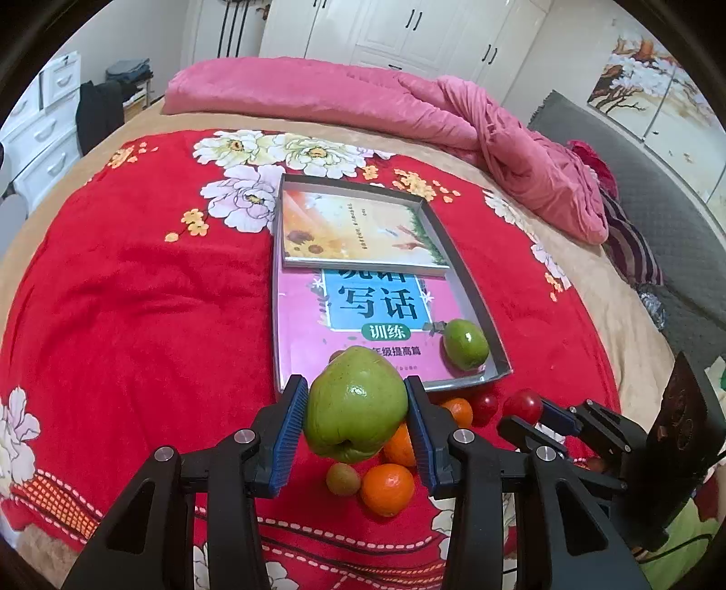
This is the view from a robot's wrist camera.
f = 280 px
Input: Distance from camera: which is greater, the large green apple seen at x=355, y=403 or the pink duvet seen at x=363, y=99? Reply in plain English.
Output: In this photo, of the large green apple seen at x=355, y=403 and the pink duvet seen at x=363, y=99, the more distant one is the pink duvet.
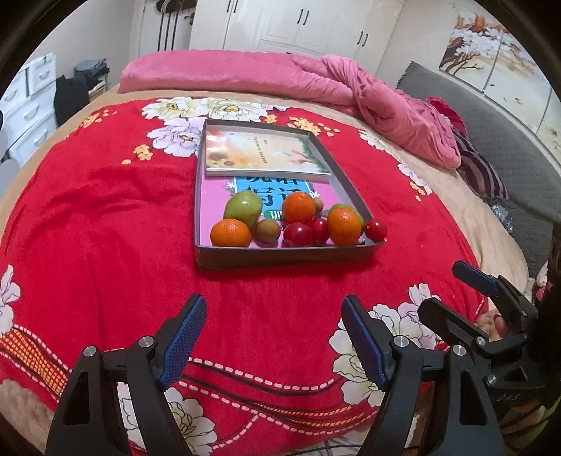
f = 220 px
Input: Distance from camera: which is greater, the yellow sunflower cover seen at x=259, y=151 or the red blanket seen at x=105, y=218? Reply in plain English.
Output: In this photo, of the yellow sunflower cover seen at x=259, y=151 and the red blanket seen at x=105, y=218, the more distant one is the yellow sunflower cover.
